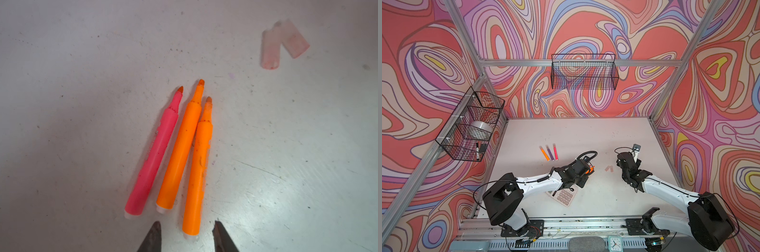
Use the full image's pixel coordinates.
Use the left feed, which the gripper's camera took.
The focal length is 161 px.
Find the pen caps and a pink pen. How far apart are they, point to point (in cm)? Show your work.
Pen caps: pixel (271, 47), depth ≈ 17.5 cm
Pink pen: pixel (153, 159), depth ≈ 14.4 cm
Offset across the image ≈ 16.5 cm
Depth offset = 17.5 − 14.4 = 3.1 cm
Distance = √(offset across the image² + depth offset²) = √(16.5² + 3.1²) = 16.8 cm
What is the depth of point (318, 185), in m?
0.157
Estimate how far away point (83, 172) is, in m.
0.153
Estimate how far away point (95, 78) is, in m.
0.166
